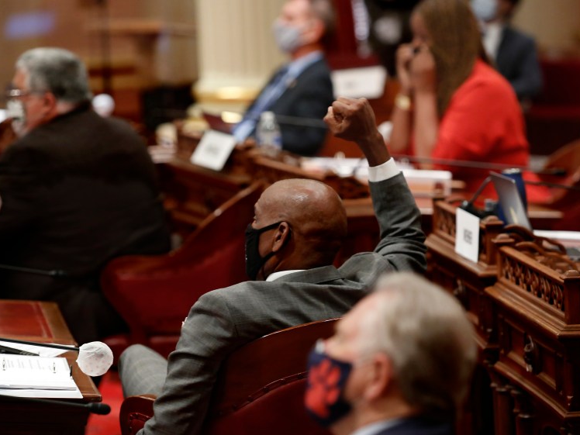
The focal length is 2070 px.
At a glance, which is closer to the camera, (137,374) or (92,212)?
(137,374)

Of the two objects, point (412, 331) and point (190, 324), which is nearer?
point (412, 331)

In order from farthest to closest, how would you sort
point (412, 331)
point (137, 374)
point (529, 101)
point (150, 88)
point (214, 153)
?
1. point (150, 88)
2. point (529, 101)
3. point (214, 153)
4. point (137, 374)
5. point (412, 331)

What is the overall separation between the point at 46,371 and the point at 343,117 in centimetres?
94

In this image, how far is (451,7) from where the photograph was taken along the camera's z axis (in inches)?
343

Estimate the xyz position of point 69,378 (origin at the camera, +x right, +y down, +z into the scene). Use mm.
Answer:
(-492, 358, 4623)

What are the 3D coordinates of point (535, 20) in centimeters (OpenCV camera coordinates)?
(236, -189, 1996)

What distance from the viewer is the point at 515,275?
536cm

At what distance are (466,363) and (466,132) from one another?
5.61 metres

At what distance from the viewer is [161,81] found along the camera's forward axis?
70.9ft

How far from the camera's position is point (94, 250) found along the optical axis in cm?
811

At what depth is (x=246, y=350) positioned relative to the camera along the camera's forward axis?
4.34 m

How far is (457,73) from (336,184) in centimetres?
162

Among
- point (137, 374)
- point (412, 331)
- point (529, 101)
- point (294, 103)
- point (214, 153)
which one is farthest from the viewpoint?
point (529, 101)

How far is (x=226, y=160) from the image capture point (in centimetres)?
898

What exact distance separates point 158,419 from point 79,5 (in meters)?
16.8

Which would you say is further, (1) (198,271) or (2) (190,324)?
(1) (198,271)

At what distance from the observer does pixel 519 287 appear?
528cm

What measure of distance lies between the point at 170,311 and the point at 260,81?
25.0 ft

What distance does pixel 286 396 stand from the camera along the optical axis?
4.36 metres

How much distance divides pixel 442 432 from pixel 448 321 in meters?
0.16

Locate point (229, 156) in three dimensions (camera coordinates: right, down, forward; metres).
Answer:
(-0.26, -0.26, 8.95)

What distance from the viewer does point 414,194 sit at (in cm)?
764
